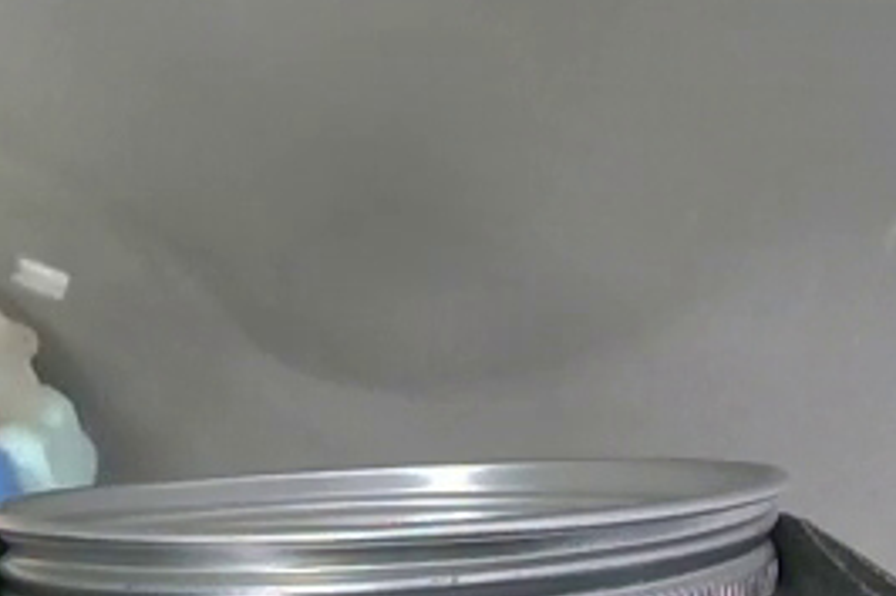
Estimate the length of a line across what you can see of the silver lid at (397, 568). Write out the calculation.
True span ≈ 7.3 cm
Edges: (5, 592), (768, 547)
Span in the image = √((768 − 5)² + (592 − 547)²) = 764 px
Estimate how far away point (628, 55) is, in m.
0.172
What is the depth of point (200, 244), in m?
0.186
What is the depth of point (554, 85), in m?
0.174
